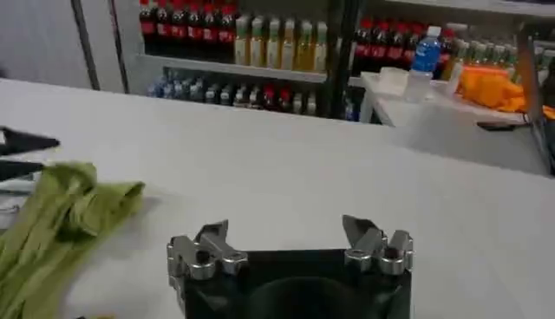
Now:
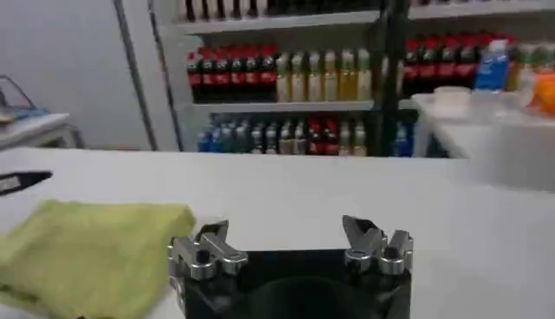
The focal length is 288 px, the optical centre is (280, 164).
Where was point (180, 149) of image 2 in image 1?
hidden
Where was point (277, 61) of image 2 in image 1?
[237, 21]
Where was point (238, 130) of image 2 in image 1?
[191, 88]
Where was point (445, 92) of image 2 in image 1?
[389, 73]
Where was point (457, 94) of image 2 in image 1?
[399, 75]
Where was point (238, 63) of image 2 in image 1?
[195, 17]
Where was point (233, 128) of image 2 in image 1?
[187, 86]
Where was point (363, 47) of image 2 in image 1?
[322, 20]
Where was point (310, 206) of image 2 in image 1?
[248, 152]
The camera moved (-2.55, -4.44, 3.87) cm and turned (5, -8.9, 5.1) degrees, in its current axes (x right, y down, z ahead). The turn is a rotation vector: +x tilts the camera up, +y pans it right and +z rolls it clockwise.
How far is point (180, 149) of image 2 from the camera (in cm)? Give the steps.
Same point in image 1: hidden, so can't triangulate
Depth ~ 142.2 cm
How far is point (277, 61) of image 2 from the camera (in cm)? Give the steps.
Same point in image 1: (237, 21)
Lens distortion: small
With the camera's turn undone = (237, 21) rotated by (-5, 8.9, -5.1) degrees = (272, 55)
Parallax in y = 55 - 61 = -6 px, too small to triangulate
Depth ~ 128.4 cm
